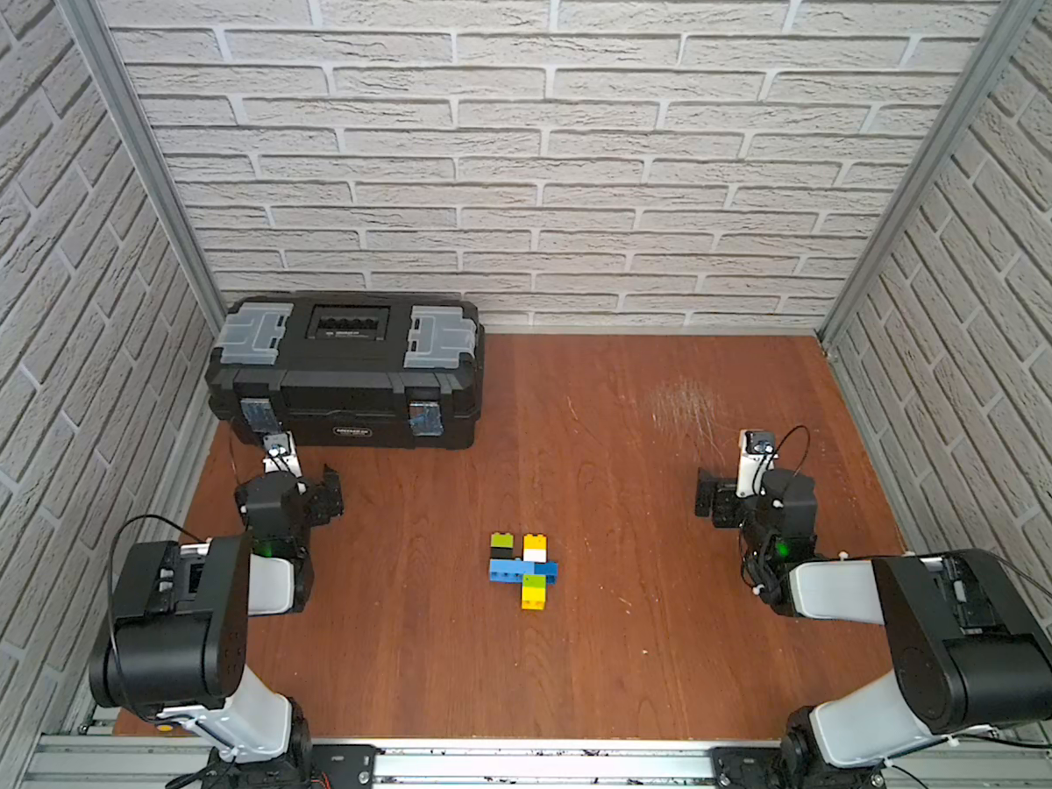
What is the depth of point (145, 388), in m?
1.00
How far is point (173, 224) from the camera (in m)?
1.05
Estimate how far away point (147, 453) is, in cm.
102.0
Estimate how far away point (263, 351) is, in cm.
95.5
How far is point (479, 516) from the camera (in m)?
0.98
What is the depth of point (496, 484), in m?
1.02
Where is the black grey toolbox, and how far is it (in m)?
(286, 370), 0.921 m
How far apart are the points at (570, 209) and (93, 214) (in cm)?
70.5
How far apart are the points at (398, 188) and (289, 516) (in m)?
0.58
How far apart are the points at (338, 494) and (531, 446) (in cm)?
33.2
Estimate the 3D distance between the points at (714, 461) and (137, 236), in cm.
97.5
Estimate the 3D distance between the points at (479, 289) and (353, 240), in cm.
24.5
